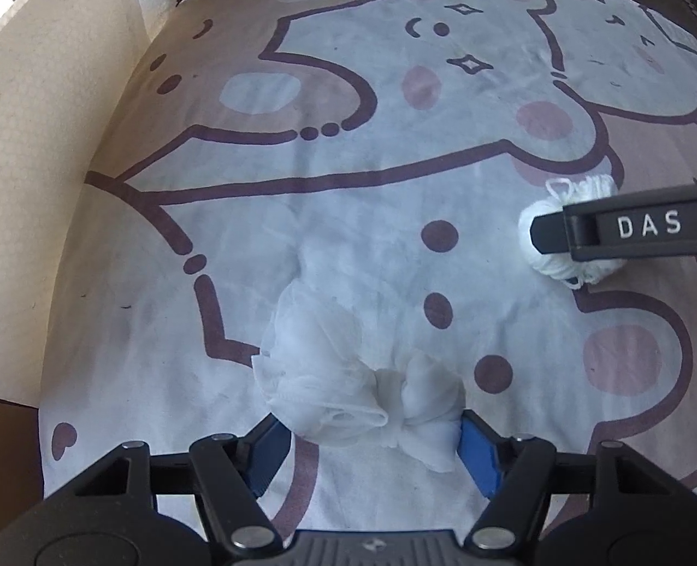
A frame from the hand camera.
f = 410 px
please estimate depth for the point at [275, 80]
Depth: 0.28 meters.
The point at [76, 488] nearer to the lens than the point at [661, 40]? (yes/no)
Yes
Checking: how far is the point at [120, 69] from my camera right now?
I'd estimate 0.30 meters.
